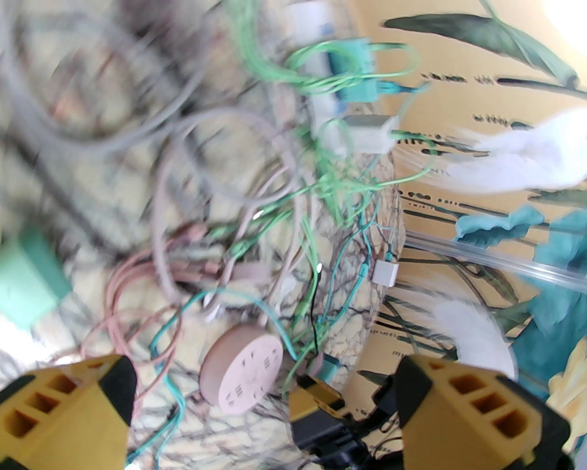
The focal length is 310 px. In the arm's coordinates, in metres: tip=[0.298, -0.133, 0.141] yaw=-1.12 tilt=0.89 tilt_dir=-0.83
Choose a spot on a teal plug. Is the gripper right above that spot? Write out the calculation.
Teal plug: pixel (33, 282)
Spot straight below the gripper: (92, 263)
Error right in the image: about -0.047 m
Error up in the image: about 0.009 m (as if seen from straight overhead; perspective puts the point's pixel below the landing spot)
Image right, in the arm's axes = (cos(yaw), sin(yaw)) = (cos(-1.12), sin(-1.12)) = (0.436, -0.900)
Image up, in the arm's axes = (-sin(yaw), cos(yaw)) = (0.900, 0.436)
Move = error right * image right + error up * image up = -0.047 * (0.436, -0.900) + 0.009 * (0.900, 0.436) = (-0.012, 0.046) m
Target = tip + move = (0.298, -0.133) + (-0.012, 0.046) = (0.286, -0.087) m
Distance to move = sqrt((-0.012)^2 + 0.046^2) = 0.048 m
Lined up (within 0.02 m)? 0.048 >= 0.02, so no
